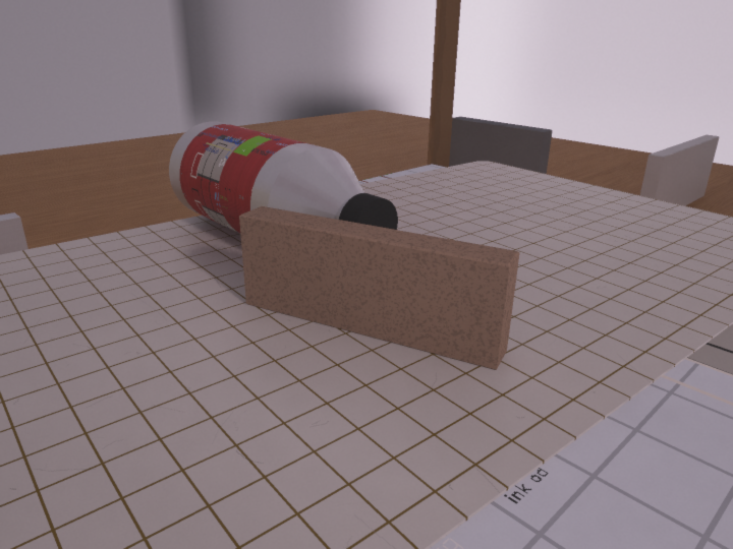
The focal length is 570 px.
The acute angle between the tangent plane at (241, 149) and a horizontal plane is 34°.
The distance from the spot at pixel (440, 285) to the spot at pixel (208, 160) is 184 millimeters.
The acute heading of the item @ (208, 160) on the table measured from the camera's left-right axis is 47°.
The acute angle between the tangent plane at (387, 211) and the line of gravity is 0°.
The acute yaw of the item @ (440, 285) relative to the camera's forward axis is 64°.
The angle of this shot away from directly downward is 66°.
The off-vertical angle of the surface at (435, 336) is 0°.
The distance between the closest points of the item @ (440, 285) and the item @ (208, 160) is 19 millimeters.
